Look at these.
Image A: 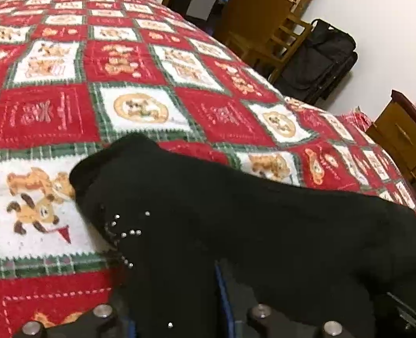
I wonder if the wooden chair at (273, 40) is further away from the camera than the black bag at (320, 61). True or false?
True

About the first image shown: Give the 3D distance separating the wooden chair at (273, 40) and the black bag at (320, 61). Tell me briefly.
The distance is about 52 cm.

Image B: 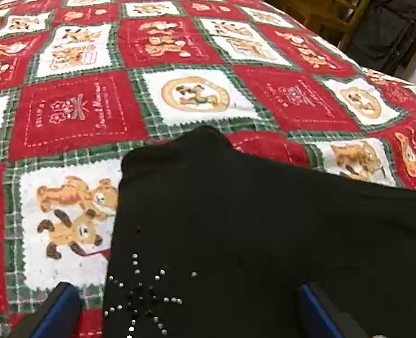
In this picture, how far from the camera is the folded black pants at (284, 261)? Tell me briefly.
I'd say 11 cm.

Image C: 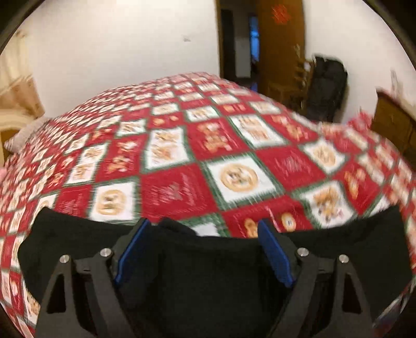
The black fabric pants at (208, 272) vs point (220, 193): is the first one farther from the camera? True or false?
False

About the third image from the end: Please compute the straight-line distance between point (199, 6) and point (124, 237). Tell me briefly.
My estimate is 436 cm.

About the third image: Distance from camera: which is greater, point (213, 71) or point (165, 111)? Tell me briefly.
Point (213, 71) is farther.

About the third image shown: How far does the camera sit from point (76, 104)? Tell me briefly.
Looks like 146 cm.

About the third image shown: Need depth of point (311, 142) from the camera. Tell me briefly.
The depth is 28 cm.

